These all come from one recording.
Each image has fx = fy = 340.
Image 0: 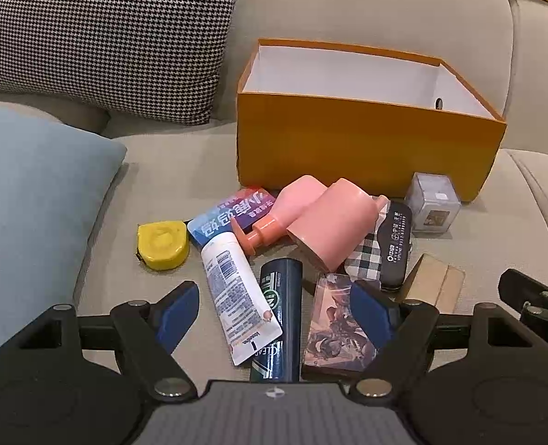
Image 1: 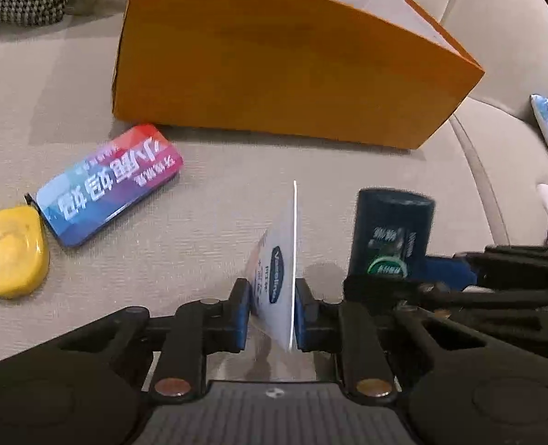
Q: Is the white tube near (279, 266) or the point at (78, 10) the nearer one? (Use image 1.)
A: the white tube near (279, 266)
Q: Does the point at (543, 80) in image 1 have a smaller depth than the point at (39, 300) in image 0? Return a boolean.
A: false
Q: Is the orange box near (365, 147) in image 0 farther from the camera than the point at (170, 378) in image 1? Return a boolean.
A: true
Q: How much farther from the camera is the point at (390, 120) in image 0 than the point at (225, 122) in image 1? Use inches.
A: 2 in
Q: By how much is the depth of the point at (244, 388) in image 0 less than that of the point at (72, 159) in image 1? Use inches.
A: 6 in
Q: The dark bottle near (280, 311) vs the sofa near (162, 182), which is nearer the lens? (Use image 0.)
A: the dark bottle
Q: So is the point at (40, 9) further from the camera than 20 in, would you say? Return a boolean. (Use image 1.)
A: false
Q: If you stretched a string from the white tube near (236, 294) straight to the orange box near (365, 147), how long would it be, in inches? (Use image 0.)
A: about 8 in
